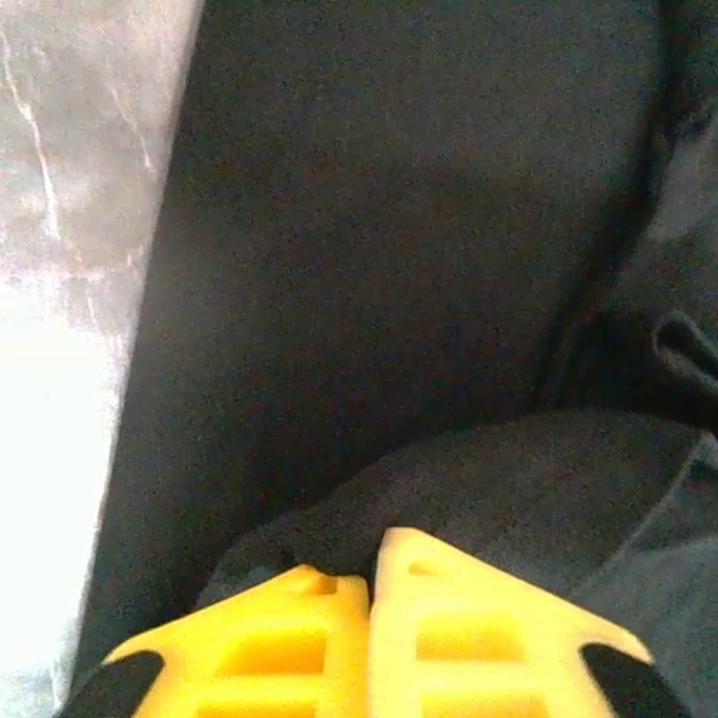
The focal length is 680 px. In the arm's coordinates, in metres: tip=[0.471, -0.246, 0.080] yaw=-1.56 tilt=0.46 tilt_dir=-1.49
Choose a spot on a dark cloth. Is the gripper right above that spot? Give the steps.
Dark cloth: pixel (569, 163)
Where the gripper would land: (245, 379)
Offset right in the picture ≈ 0.079 m
Offset up in the picture ≈ 0.037 m
Picture right, in the arm's axes = (cos(yaw), sin(yaw)) = (cos(-1.56), sin(-1.56)) = (0.011, -1.000)
Picture up, in the arm's axes = (-sin(yaw), cos(yaw)) = (1.000, 0.011)
Move = offset right · picture right + offset up · picture up = 0.079 · (0.011, -1.000) + 0.037 · (1.000, 0.011) = (0.038, -0.079) m
Target = tip + move = (0.471, -0.246) + (0.038, -0.079) = (0.509, -0.325) m
Distance to move = √(0.038² + (-0.079)²) = 0.088 m
Lined up (within 0.02 m)? 0.088 ≥ 0.02, so no
